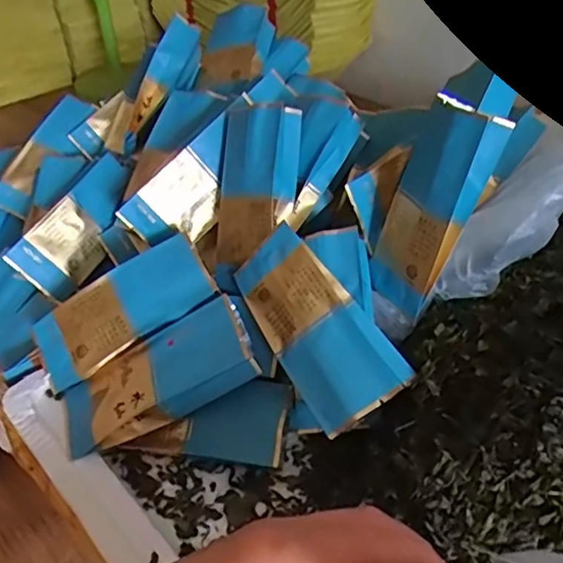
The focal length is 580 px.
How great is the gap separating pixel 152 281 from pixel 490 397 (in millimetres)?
223

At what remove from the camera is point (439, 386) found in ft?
1.076

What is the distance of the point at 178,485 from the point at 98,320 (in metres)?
0.119

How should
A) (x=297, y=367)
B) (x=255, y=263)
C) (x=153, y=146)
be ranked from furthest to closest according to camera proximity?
(x=153, y=146), (x=255, y=263), (x=297, y=367)

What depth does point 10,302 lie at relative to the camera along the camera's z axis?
447 mm

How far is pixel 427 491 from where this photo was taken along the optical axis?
29.0cm

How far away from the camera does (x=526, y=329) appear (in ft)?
1.080

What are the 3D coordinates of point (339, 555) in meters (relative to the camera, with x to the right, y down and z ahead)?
(0.022, 0.104, 0.218)

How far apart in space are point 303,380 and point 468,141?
0.540 ft

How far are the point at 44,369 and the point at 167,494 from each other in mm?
121

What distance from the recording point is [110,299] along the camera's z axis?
0.387 m

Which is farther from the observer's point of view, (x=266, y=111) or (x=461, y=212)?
(x=266, y=111)

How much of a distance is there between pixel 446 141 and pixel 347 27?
0.456 meters

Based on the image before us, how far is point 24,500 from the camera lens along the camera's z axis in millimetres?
373

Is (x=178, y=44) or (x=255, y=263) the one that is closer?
(x=255, y=263)

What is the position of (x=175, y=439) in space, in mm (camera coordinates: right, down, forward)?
(-67, 100, 364)

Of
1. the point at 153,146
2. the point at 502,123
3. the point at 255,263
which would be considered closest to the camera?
the point at 502,123

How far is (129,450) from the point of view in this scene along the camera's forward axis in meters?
0.375

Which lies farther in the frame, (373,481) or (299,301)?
(299,301)

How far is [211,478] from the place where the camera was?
36.3cm

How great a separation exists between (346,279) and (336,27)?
1.487ft

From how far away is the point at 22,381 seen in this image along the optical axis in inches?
14.99

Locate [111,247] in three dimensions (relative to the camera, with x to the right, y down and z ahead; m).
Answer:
(-0.136, -0.027, 0.464)
